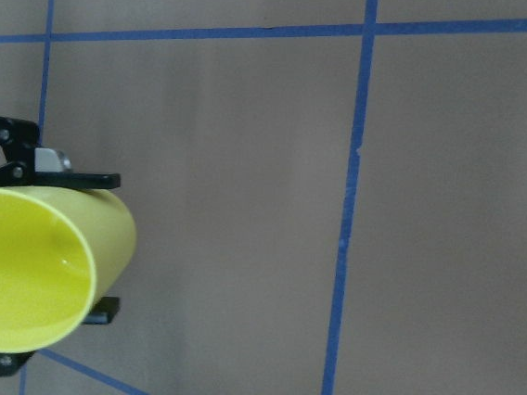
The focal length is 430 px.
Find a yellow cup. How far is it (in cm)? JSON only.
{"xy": [40, 251], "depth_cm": 23.9}
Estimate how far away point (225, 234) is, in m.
0.419
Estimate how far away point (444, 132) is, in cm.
33.4
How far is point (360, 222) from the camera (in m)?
0.363
